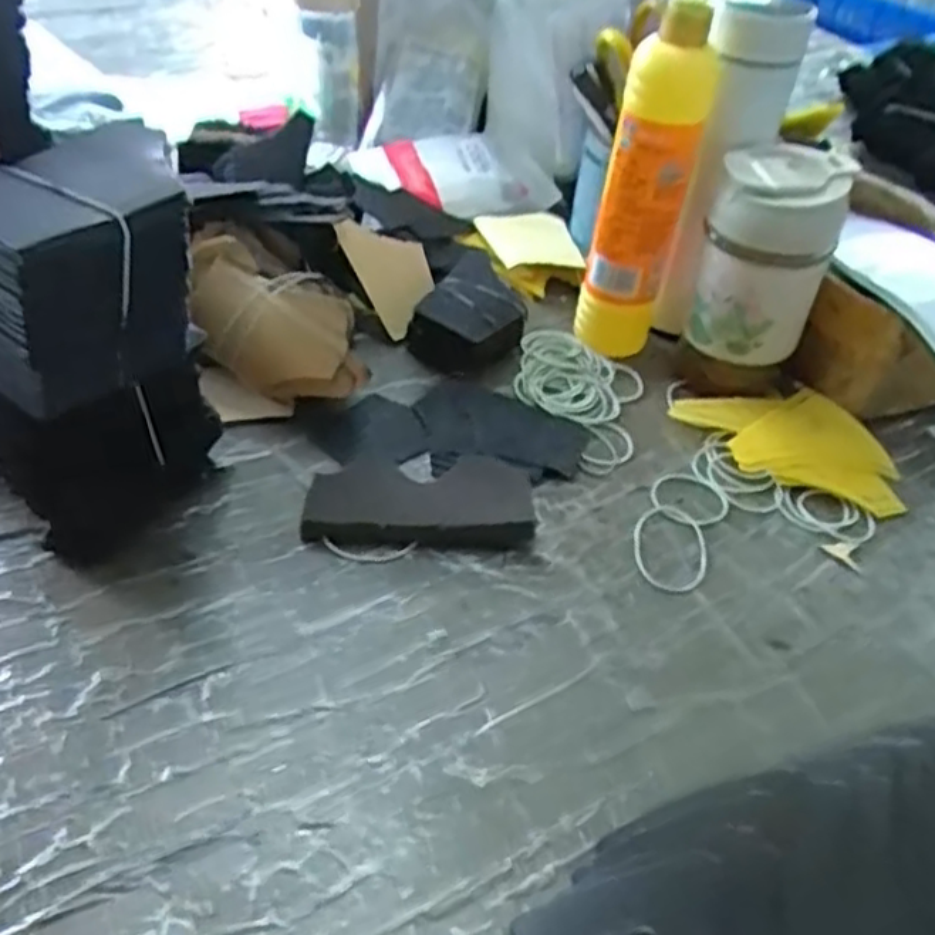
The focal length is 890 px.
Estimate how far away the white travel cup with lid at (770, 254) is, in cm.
57.9
